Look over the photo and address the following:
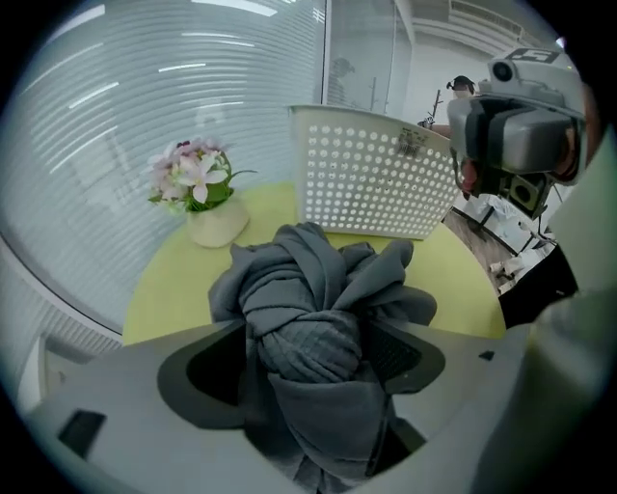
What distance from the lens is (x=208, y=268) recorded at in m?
0.204

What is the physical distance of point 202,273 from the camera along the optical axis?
0.196m

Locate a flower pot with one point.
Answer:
[198, 198]

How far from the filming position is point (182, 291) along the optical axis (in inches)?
6.71

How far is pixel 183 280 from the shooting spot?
0.604ft

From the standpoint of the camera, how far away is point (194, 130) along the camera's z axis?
25.7 centimetres

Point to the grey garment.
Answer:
(307,288)

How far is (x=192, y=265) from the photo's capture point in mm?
205

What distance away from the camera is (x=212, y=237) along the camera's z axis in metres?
0.240
